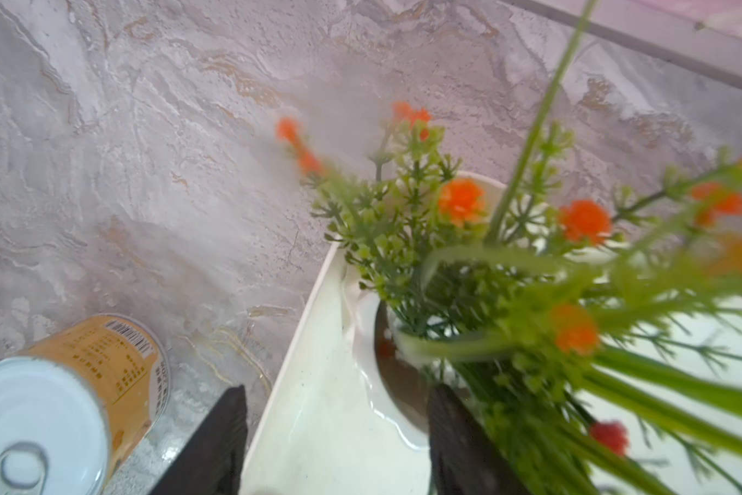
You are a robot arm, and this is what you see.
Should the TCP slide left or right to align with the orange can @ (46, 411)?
left
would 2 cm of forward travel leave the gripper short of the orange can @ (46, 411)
yes
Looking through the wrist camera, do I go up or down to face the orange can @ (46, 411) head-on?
down
